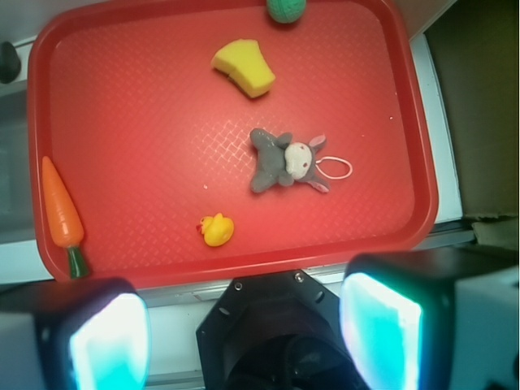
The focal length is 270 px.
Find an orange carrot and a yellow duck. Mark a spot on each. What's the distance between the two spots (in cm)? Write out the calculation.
Orange carrot: at (62, 213), depth ≈ 25.1 cm
Yellow duck: at (217, 229), depth ≈ 25.1 cm
Gap across the image ≈ 15.3 cm
Depth gap = 25.1 − 25.1 = 0.0 cm
Distance = √(gap across the image² + depth gap²) = √(15.3² + 0.0²) = 15.3 cm
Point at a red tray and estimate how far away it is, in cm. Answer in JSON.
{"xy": [410, 122], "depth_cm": 27.7}
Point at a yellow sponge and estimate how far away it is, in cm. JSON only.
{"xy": [243, 67], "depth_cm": 25.4}
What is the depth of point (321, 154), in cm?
28.1
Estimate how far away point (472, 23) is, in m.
0.236
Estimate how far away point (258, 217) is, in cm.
27.5
